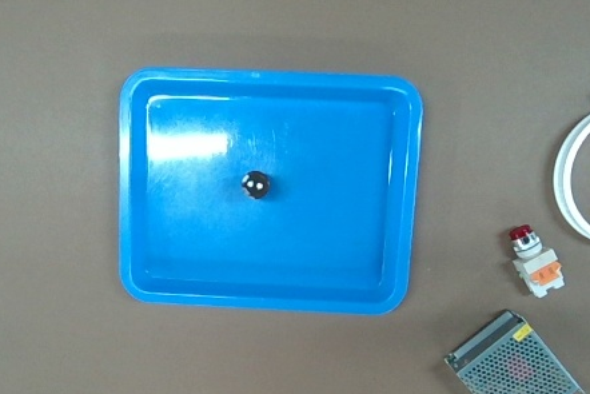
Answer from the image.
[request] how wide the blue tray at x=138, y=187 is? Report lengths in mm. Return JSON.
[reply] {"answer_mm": 331}
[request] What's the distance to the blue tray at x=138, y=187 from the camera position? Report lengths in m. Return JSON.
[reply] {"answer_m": 0.597}
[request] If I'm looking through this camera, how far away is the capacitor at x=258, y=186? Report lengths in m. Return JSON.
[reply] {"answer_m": 0.554}
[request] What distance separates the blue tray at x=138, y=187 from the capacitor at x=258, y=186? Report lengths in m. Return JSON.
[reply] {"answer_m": 0.146}
